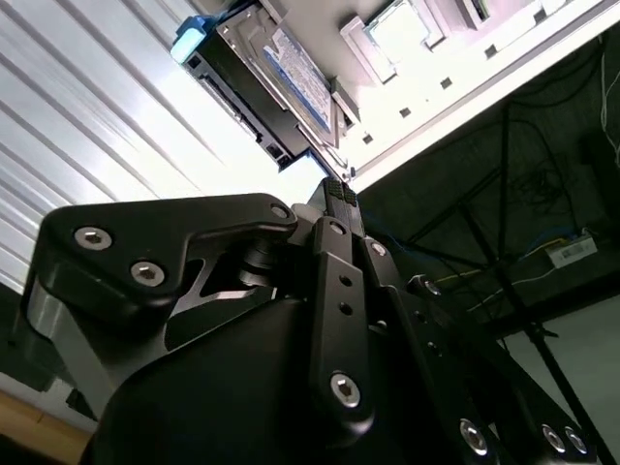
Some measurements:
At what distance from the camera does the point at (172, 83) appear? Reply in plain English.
Measured from the camera, the point at (172, 83) is 326 mm away.
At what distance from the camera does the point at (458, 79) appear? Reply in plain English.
Measured from the camera, the point at (458, 79) is 316 mm away.
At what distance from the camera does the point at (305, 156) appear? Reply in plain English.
Measured from the camera, the point at (305, 156) is 190 mm away.
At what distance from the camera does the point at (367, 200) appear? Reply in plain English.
Measured from the camera, the point at (367, 200) is 1322 mm away.
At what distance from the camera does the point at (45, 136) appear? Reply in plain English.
Measured from the camera, the point at (45, 136) is 356 mm away.
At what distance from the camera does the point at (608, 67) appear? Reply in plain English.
Measured from the camera, the point at (608, 67) is 1058 mm away.
